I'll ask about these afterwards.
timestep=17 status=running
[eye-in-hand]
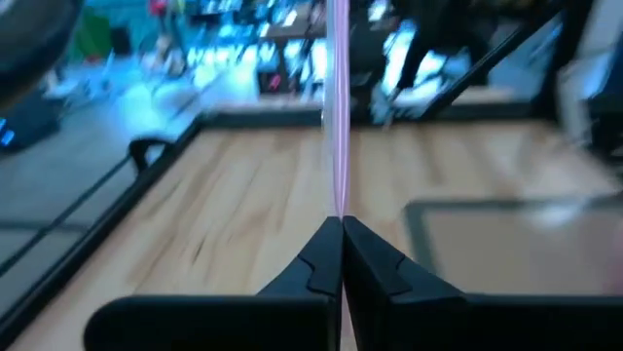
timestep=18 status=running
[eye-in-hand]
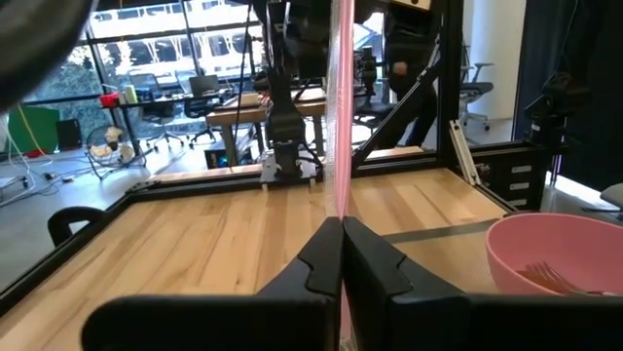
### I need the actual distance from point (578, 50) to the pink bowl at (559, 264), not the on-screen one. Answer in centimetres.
52.5 cm

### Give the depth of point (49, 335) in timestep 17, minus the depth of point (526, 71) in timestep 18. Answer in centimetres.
-235.3 cm

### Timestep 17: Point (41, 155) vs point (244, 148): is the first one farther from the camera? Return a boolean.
true

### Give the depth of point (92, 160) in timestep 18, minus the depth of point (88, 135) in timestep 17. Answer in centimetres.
105.1 cm

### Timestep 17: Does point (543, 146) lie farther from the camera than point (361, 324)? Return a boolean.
true

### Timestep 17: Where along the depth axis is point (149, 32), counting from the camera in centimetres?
398.6 cm

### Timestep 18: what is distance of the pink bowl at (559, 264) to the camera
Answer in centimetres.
35.2 cm

